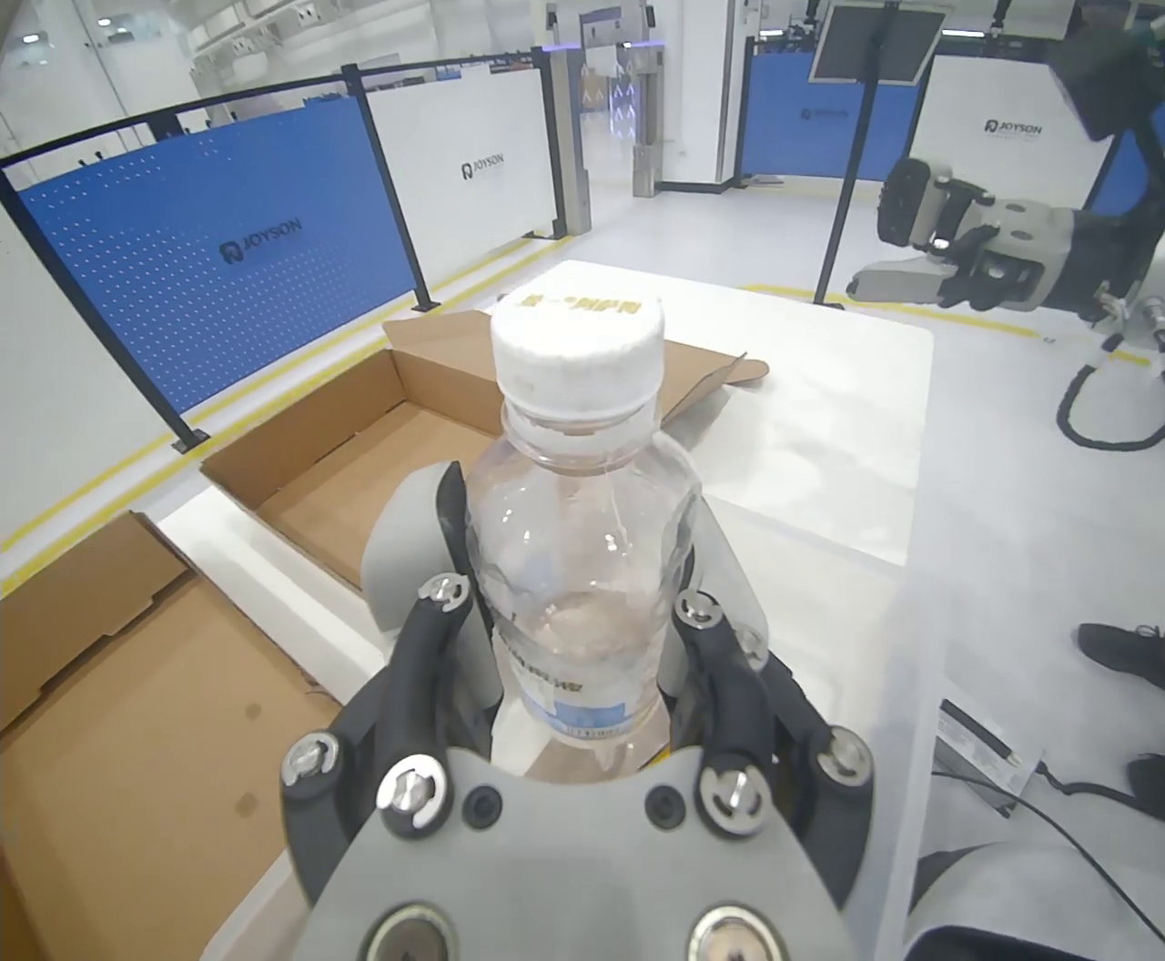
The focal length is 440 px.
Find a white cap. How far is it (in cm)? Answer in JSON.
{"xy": [568, 359], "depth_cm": 7.5}
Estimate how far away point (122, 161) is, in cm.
136.9
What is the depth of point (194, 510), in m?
0.41
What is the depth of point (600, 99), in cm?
357.5
